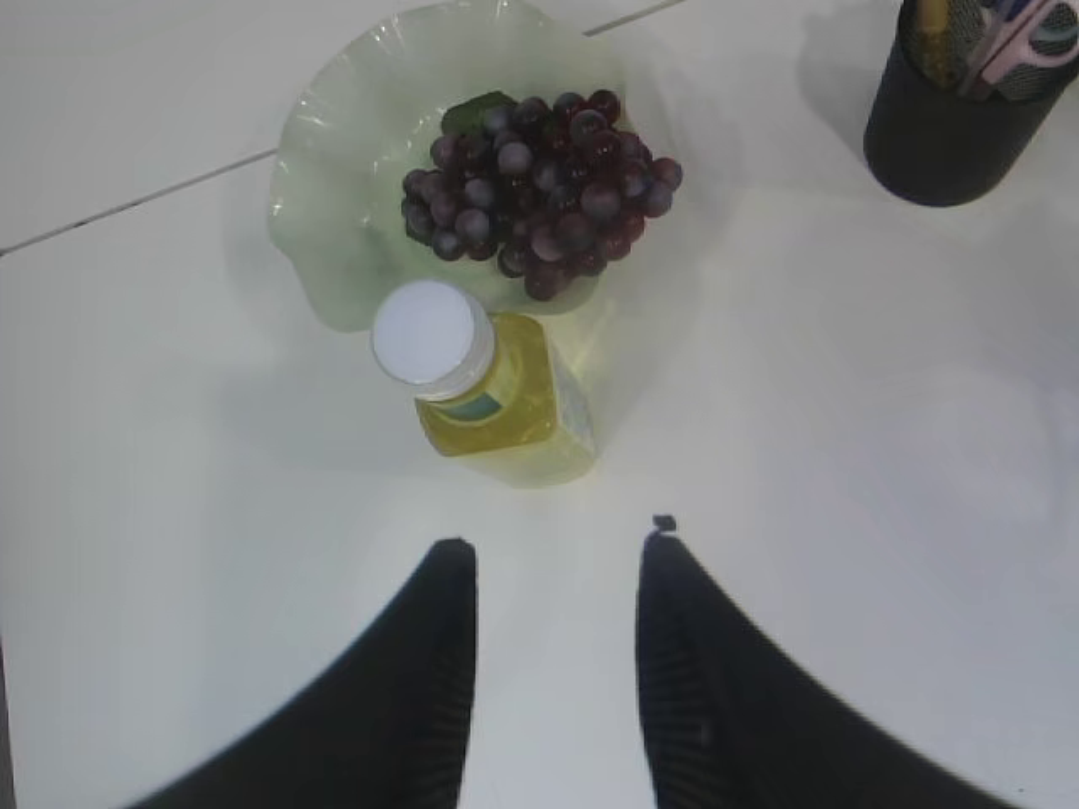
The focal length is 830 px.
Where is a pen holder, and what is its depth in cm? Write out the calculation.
Position in the image: (941, 147)
Opposite edges: (879, 88), (1026, 144)
Apparent size = √((1026 - 879)² + (144 - 88)²) = 157 px
Real size ≈ 7.4 cm
Distance = focal length × real size / apparent size = 830 × 7.4 / 157 = 39.1 cm
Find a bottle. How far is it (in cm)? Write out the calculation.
Position in the image: (499, 405)
Opposite edges: (423, 425), (547, 344)
Apparent size = √((547 - 423)² + (425 - 344)²) = 148 px
Real size ≈ 6.3 cm
Distance = focal length × real size / apparent size = 830 × 6.3 / 148 = 35.3 cm
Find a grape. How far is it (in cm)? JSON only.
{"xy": [585, 122], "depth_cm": 41.5}
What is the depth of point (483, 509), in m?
0.47
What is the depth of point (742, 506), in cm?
44.2
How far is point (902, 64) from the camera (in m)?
0.39
